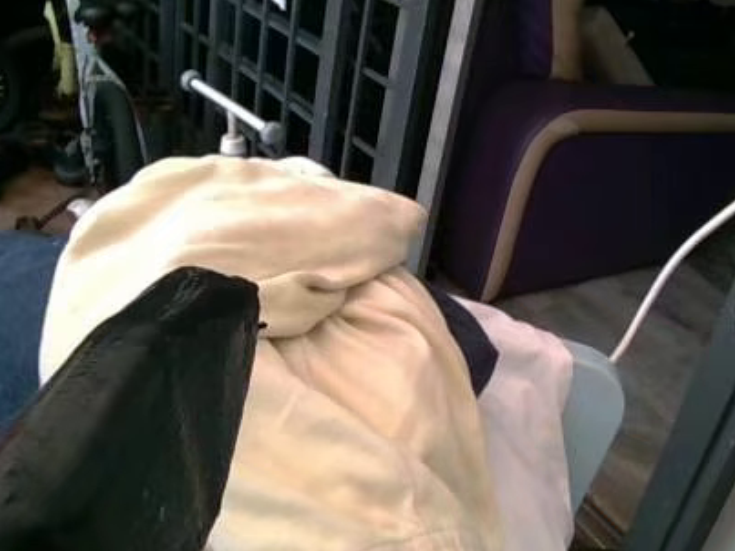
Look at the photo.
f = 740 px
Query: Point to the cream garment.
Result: (303, 369)
